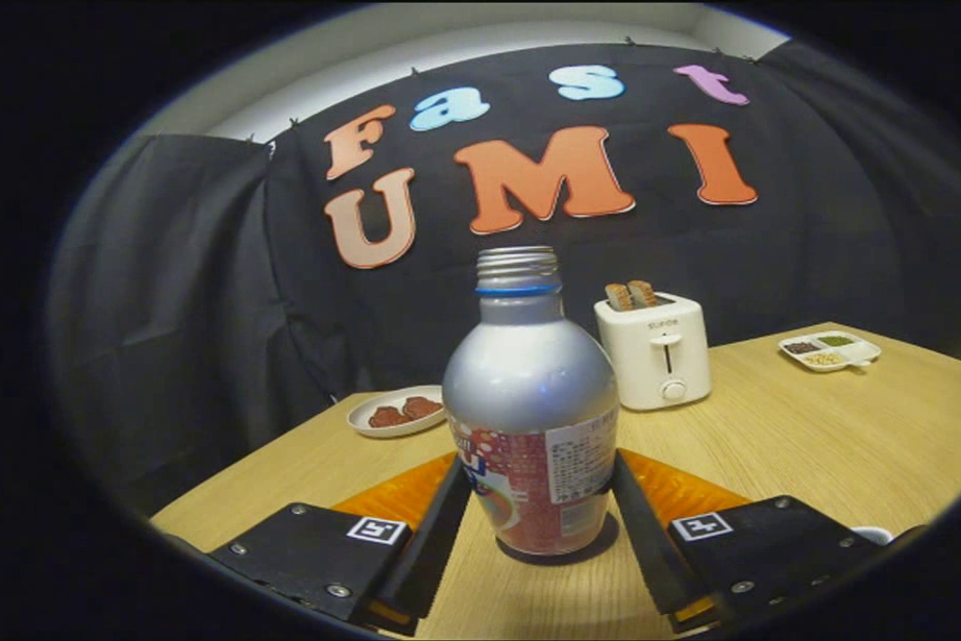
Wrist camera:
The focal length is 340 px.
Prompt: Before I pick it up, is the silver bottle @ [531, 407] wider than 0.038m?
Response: Yes

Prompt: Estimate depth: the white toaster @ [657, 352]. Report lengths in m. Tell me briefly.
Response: Roughly 0.43m from the viewpoint.

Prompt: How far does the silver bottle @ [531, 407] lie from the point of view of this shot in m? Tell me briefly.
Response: Roughly 0.10m from the viewpoint.

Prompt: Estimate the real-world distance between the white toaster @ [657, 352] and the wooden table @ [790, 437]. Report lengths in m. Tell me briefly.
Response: approx 0.22m

